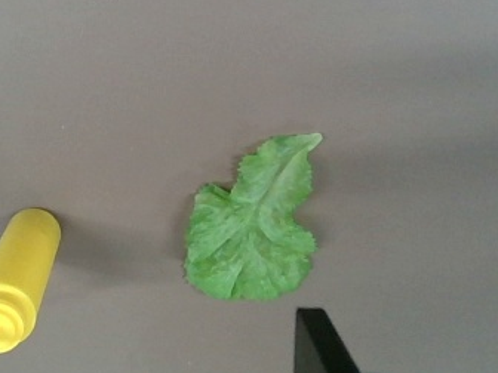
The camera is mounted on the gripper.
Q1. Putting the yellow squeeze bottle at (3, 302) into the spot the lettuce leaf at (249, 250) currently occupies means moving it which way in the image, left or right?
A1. Right.

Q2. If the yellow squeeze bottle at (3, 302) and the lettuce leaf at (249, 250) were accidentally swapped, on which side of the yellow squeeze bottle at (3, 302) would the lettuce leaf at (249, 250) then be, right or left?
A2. Left.

